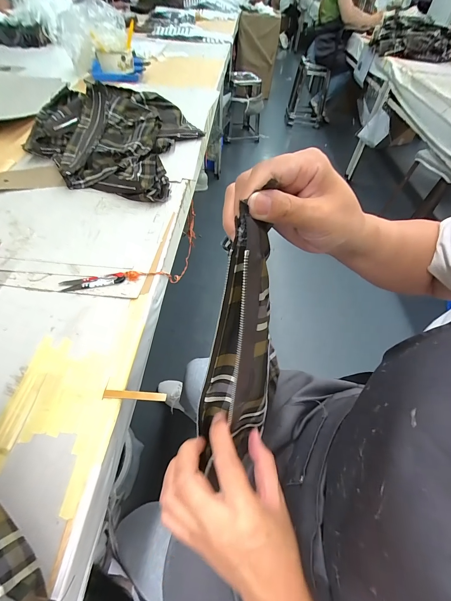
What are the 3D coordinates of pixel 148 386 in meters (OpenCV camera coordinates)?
(-0.304, 0.339, 1.065)

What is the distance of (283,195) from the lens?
0.176m

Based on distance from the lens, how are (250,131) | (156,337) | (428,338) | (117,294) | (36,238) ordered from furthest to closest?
1. (250,131)
2. (156,337)
3. (36,238)
4. (117,294)
5. (428,338)

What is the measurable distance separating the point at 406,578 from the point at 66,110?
0.981 m

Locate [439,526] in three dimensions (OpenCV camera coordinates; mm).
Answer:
(121, 128, 153)

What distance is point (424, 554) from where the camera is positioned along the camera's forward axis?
0.150 meters

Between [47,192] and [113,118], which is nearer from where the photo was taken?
[47,192]

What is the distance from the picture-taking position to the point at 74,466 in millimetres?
295

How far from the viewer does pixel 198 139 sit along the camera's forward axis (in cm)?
76.6

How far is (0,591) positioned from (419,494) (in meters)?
0.288

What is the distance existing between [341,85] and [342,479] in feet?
8.712

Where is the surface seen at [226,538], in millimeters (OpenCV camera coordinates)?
(1, 174, 197)

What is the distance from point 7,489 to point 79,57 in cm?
137.4

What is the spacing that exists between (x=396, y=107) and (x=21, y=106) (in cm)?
175.2

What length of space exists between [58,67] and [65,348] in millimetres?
1531

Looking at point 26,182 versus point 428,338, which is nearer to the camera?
point 428,338

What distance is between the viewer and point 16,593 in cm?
19.1

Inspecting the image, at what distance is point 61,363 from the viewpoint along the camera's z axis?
1.183ft

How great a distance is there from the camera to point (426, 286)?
325 millimetres

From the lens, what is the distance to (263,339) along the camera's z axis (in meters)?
0.227

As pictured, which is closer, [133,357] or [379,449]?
[379,449]

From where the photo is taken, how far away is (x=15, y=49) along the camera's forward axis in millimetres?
1228

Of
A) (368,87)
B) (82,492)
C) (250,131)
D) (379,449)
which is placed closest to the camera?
(379,449)
